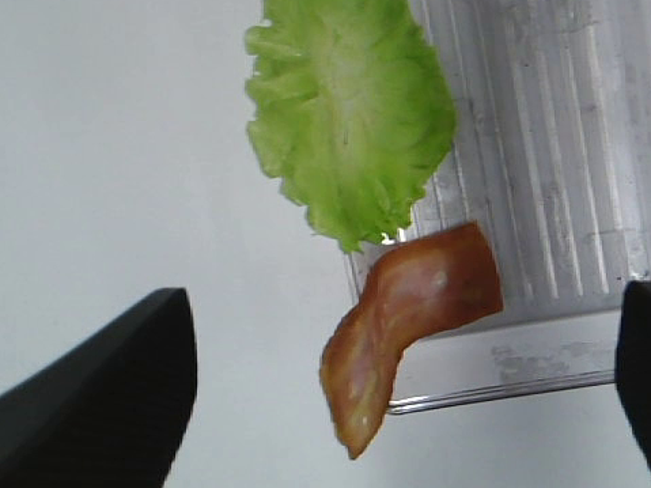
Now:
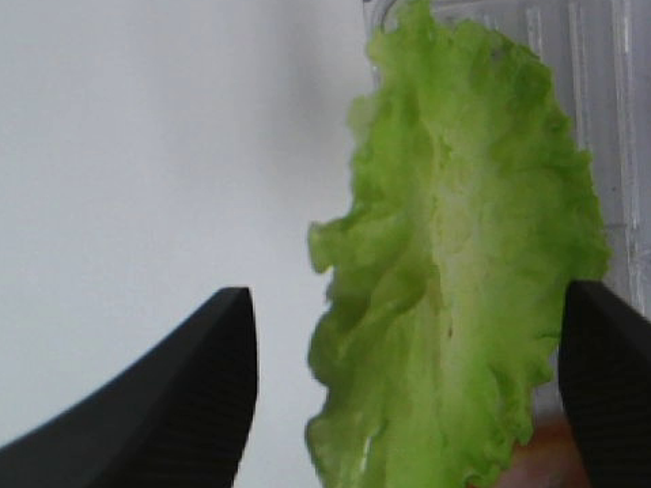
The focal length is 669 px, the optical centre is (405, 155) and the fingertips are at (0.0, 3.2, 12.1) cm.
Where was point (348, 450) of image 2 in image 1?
[272, 152]
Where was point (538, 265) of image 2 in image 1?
[410, 120]
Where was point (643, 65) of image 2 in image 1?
out of view
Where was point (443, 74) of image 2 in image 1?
out of view
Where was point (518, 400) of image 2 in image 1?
[399, 201]
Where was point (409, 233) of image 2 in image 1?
[309, 62]
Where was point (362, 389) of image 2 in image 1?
[279, 125]
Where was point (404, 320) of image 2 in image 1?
[307, 107]
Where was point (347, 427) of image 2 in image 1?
[272, 139]
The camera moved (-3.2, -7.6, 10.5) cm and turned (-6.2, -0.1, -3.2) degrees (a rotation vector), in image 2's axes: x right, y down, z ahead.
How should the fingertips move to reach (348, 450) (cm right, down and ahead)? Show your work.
Same point in image 1: (272, 152)
Lens distortion: small
Corrected for the turn = (272, 152) rotated by (6.2, 0.1, 3.2) degrees = (275, 72)
Parallax in y = 72 - 450 = -378 px
Pixels from centre = 72 - 155 = -83 px
Depth = (focal length * move down - pixels from centre * move ahead) / parallax = (669 * (-7.6) - (-83) * 10.5) / (-378) = (-5084.4 - (-871.5)) / (-378) = -4212.9 / (-378) = 11.1 cm
Right of the camera = (x - centre x) * depth / focal length = (348 - 405) * 11.1 / 669 = -0.9 cm
Down from the camera = (y - centre y) * depth / focal length = (450 - 155) * 11.1 / 669 = 4.9 cm
From the fingertips = (right, down, depth) - fingertips = (-0.9, 4.9, 11.1) - (0.0, 3.2, 12.1) = (-0.9, 1.7, -1.0) cm
Between the fingers? maybe
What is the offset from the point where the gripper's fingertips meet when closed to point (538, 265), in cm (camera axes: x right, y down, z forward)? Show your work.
Same point in image 1: (410, 120)
Lens distortion: small
Corrected for the turn = (410, 120) rotated by (6.2, 0.1, 3.2) degrees = (415, 47)
Parallax in y = 47 - 265 = -218 px
Pixels from centre = 47 - 155 = -108 px
Depth = (focal length * move down - pixels from centre * move ahead) / parallax = (669 * (-7.6) - (-108) * 10.5) / (-218) = (-5084.4 - (-1134)) / (-218) = -3950.4 / (-218) = 18.1 cm
Right of the camera = (x - centre x) * depth / focal length = (538 - 405) * 18.1 / 669 = 3.6 cm
Down from the camera = (y - centre y) * depth / focal length = (265 - 155) * 18.1 / 669 = 3.0 cm
From the fingertips = (right, down, depth) - fingertips = (3.6, 3.0, 18.1) - (0.0, 3.2, 12.1) = (3.6, -0.2, 6.0) cm
Between the fingers? no
